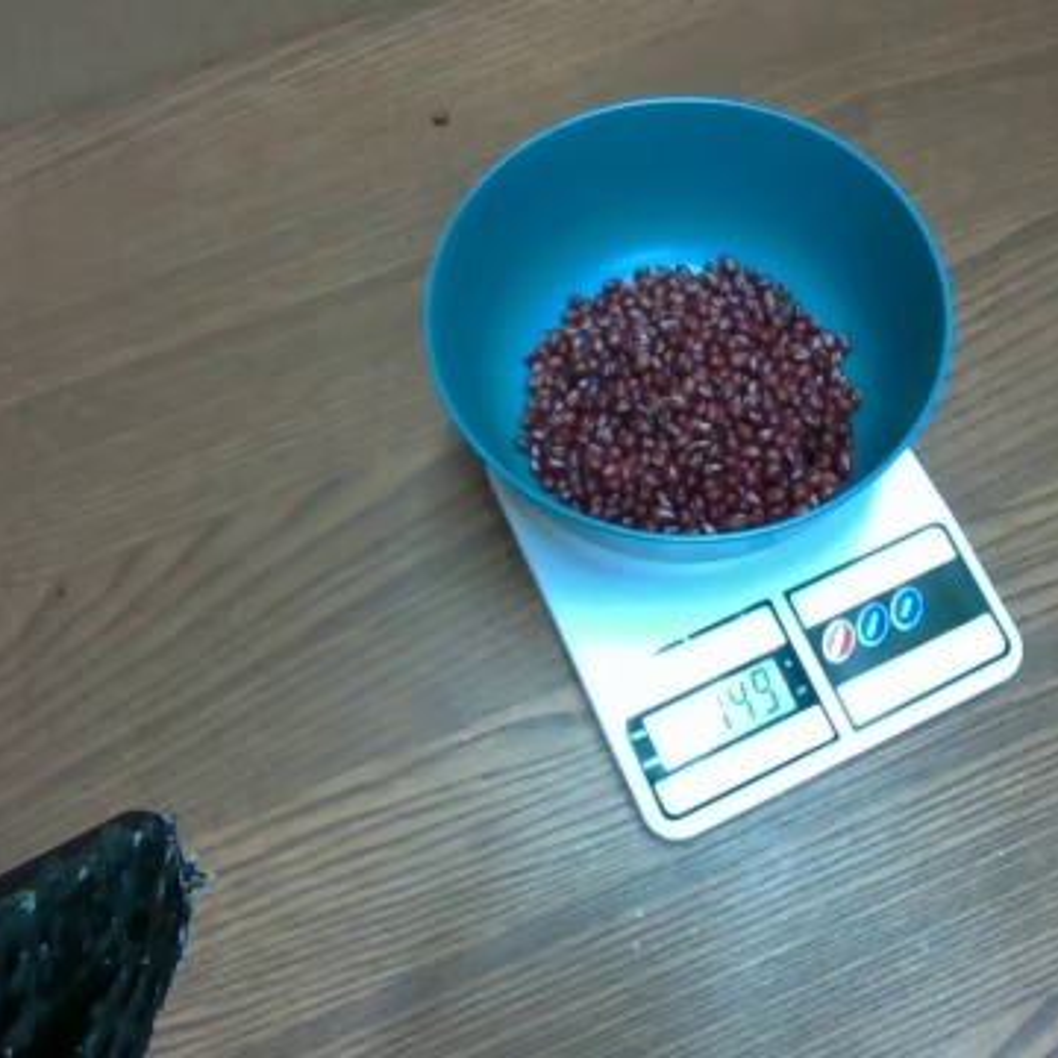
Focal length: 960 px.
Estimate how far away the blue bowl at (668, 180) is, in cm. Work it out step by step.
Real size ≈ 16.6 cm
Opposite edges: (518, 151), (859, 491)
Size in pixels = sqrt((859 - 518)^2 + (491 - 151)^2) = 482 px
Depth = focal length * real size / size in pixels = 960 * 16.6 / 482 = 33.1 cm
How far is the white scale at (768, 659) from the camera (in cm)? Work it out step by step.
Real size ≈ 15.2 cm
Opposite edges: (574, 665), (938, 494)
Size in pixels = sqrt((938 - 574)^2 + (665 - 494)^2) = 402 px
Depth = focal length * real size / size in pixels = 960 * 15.2 / 402 = 36.3 cm
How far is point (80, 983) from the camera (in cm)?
8.0
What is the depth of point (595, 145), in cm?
33.9
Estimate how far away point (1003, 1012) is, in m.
0.317
